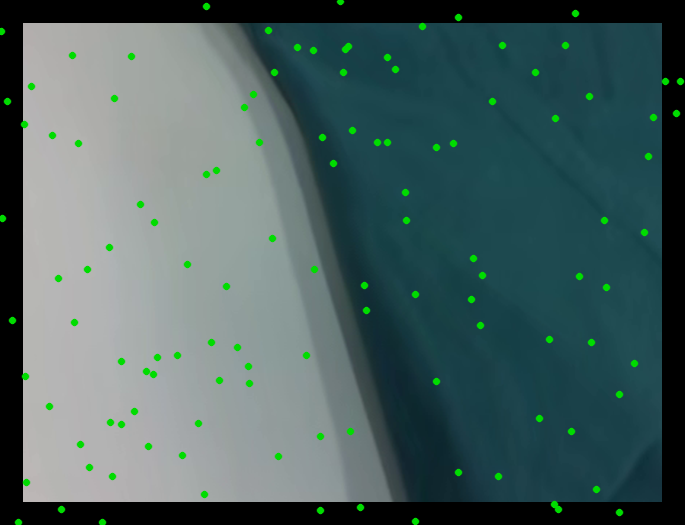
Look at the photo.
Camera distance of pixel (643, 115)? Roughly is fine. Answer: 14 in
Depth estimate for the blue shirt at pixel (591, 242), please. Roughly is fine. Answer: 12 in
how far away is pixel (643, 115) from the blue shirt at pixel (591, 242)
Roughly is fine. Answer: 3 in
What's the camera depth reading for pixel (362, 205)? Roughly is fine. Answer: 10 in
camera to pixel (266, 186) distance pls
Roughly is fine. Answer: 10 in
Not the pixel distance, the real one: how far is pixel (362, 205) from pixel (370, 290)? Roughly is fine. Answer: 1 in
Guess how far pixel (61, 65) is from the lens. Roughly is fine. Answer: 9 in
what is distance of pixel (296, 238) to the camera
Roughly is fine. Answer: 10 in
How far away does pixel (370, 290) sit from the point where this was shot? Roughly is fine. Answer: 10 in
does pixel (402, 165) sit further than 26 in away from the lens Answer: no
